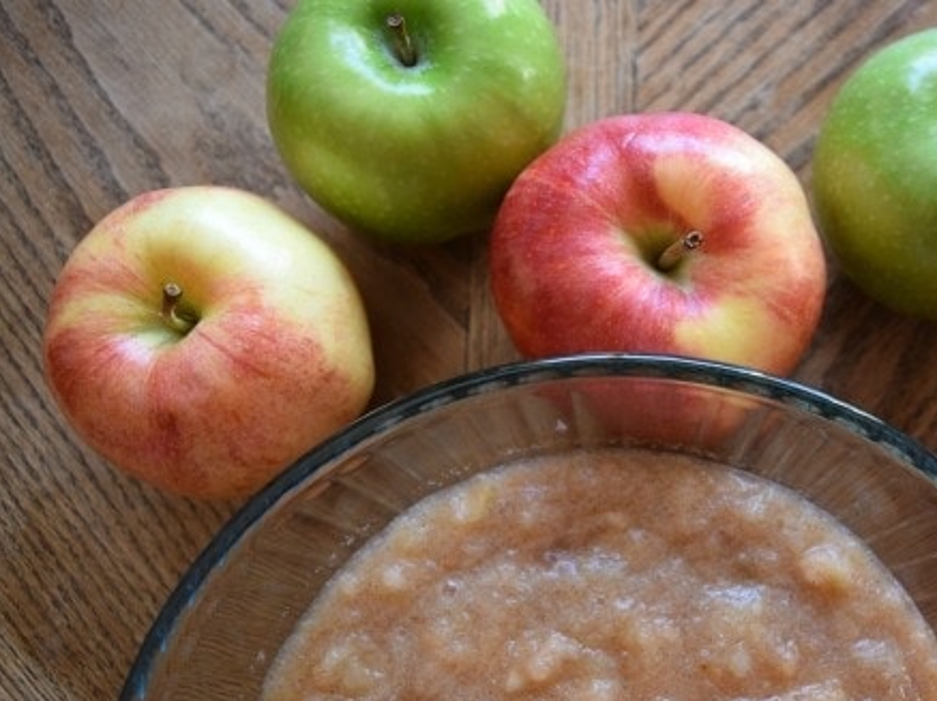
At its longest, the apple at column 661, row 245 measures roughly 8.1 cm.
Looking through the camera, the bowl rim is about 47.7 cm away.
